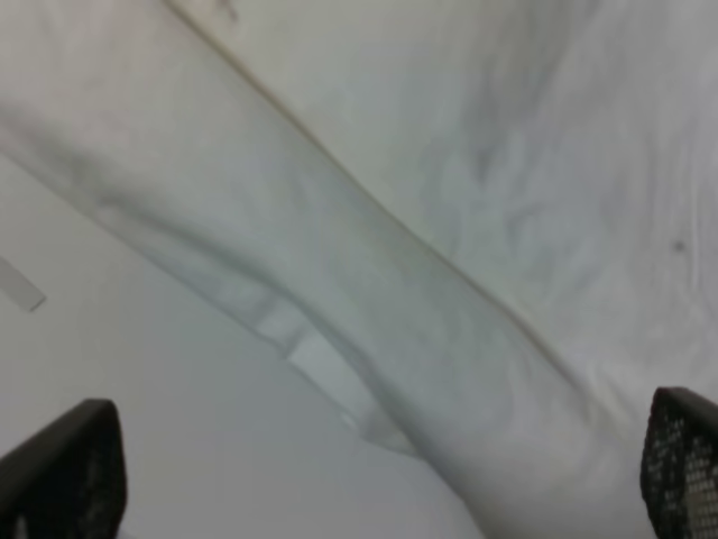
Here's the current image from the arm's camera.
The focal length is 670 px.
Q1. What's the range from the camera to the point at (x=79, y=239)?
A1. Looks like 258 mm.

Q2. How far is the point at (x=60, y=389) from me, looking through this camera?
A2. The point at (x=60, y=389) sits about 277 mm away.

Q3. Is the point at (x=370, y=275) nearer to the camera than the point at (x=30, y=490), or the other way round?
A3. The nearer one is the point at (x=30, y=490).

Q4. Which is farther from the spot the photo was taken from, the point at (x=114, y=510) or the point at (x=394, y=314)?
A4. The point at (x=394, y=314) lies farther out.

